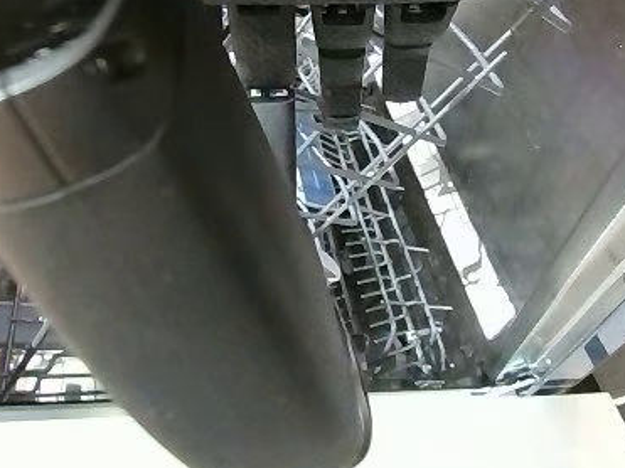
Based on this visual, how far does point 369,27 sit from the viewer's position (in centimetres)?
14.0

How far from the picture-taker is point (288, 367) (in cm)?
7.9

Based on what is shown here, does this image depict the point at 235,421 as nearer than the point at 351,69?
Yes

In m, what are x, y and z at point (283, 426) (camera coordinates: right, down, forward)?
(-0.005, 0.032, 0.086)

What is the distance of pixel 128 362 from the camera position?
0.069m

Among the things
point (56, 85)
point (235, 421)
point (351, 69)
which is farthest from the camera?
point (351, 69)

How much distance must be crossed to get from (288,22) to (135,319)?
95 millimetres

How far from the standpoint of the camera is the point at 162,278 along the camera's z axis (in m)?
0.061

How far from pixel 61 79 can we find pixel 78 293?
0.086ft

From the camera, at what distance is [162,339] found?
0.067 m

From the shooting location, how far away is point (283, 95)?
0.154 metres

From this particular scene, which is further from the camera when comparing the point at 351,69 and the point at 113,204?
the point at 351,69

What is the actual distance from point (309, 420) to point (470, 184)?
1.435 feet

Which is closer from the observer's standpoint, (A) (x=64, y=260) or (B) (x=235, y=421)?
(A) (x=64, y=260)

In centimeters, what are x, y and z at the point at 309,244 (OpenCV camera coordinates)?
(-0.1, 0.2, 8.2)

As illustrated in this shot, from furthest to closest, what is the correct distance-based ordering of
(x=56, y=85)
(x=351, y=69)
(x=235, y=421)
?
(x=351, y=69), (x=235, y=421), (x=56, y=85)

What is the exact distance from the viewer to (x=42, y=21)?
0.155ft

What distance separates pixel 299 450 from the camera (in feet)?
0.302

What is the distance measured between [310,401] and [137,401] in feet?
0.090

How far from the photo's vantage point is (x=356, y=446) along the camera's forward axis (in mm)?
104

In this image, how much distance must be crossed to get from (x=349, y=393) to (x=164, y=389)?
3.7 centimetres

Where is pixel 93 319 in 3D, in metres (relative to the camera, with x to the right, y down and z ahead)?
(-0.027, 0.010, 0.064)
